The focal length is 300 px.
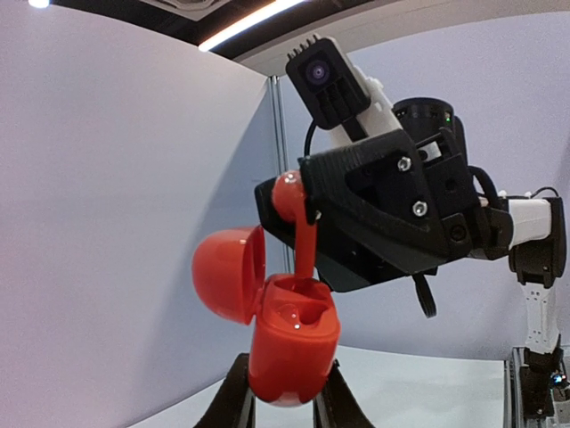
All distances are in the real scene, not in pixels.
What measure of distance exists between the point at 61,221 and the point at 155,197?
0.745ft

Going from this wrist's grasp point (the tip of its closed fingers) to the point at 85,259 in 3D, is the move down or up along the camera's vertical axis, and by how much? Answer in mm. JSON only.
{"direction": "down", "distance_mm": 46}

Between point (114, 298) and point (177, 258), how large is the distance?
0.187 metres

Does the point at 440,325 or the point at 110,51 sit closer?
the point at 110,51

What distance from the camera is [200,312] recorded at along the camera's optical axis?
0.732 meters

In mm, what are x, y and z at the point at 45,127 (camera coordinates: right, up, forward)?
(-451, 156, 442)

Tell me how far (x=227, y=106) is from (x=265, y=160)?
22.4cm

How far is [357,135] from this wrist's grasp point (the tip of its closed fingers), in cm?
13.0

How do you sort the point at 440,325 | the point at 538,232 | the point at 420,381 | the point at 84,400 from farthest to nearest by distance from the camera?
the point at 440,325 > the point at 420,381 > the point at 84,400 > the point at 538,232

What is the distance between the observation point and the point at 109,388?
1.633 ft

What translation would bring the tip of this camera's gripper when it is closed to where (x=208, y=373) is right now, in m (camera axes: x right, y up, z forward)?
(-0.201, -0.393, 0.635)

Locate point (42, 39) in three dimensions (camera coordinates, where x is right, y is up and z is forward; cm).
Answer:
(-48.0, 33.8, 40.8)

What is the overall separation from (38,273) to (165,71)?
54.6 centimetres

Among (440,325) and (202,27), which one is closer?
(440,325)

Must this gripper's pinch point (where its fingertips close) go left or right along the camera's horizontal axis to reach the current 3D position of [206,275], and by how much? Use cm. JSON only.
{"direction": "left", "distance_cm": 1.9}

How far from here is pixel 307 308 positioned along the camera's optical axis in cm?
7.3

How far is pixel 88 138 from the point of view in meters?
0.519

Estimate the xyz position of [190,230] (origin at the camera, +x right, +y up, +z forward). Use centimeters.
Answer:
(-23.0, -5.4, 73.0)

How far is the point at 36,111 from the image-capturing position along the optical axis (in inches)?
16.62

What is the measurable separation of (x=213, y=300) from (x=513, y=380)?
808 millimetres

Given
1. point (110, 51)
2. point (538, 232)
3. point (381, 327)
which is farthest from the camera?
point (381, 327)

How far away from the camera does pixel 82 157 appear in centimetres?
50.9

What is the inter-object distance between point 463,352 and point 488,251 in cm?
72.1

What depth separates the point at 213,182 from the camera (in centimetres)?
80.2

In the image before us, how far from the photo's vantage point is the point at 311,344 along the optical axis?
0.205ft

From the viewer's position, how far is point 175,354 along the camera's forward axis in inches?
25.66
